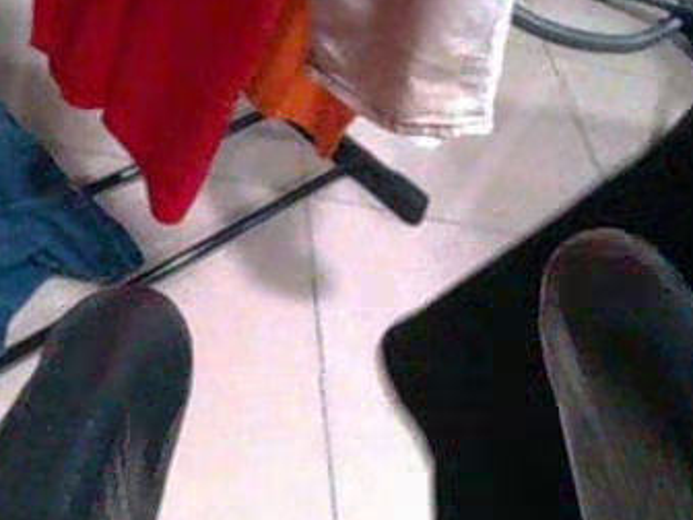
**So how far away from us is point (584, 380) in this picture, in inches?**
~3.5 inches

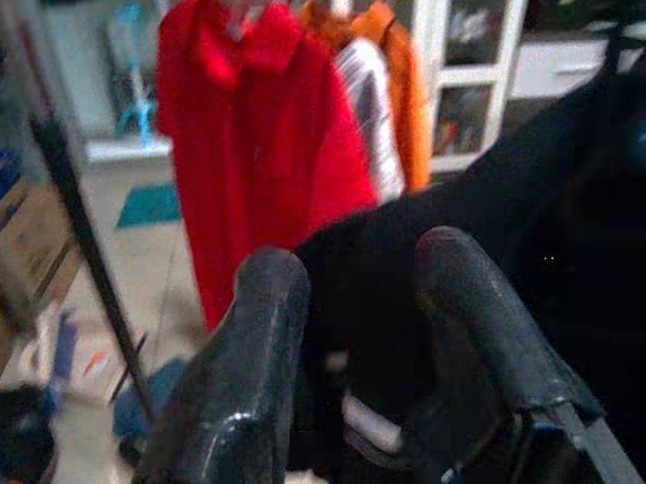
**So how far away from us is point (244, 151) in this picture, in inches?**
~23.3 inches

